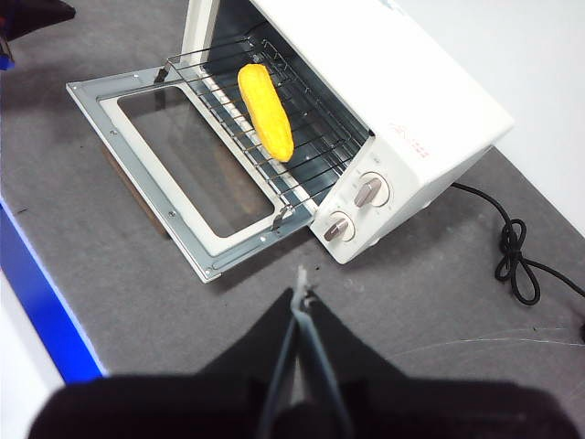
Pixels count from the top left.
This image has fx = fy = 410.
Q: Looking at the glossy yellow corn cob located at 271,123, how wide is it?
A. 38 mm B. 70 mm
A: A. 38 mm
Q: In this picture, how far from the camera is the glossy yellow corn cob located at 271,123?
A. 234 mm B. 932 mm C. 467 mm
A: C. 467 mm
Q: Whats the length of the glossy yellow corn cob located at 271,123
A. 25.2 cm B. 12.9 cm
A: B. 12.9 cm
